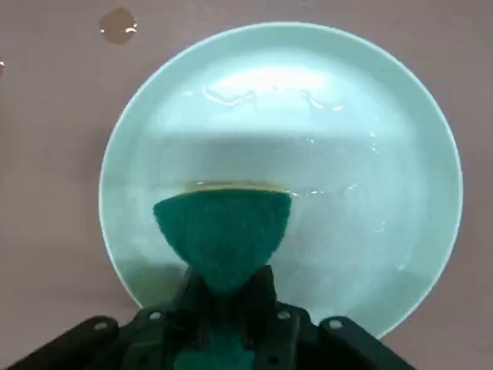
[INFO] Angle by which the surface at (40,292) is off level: 0 degrees
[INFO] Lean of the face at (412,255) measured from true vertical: 58 degrees
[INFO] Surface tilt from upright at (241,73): 76 degrees
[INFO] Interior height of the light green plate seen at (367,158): 0.7 inches
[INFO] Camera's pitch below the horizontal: 77 degrees
